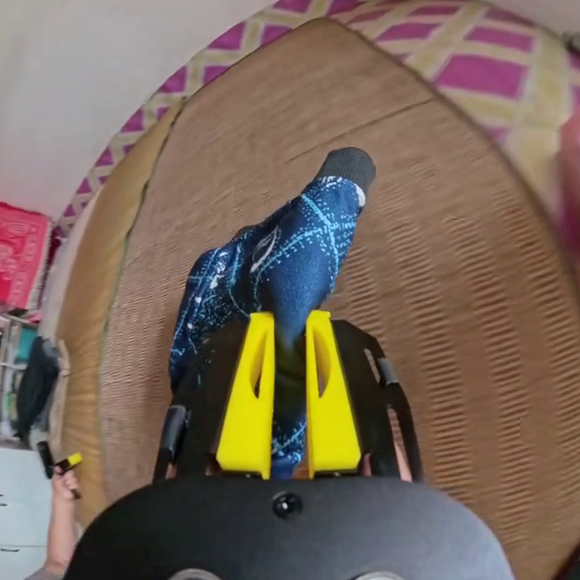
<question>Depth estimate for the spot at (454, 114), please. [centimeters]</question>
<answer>38.2</answer>
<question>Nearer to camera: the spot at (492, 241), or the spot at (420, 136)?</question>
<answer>spot at (492, 241)</answer>
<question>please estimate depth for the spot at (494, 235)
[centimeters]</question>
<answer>28.4</answer>
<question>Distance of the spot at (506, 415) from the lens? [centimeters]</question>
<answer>20.7</answer>
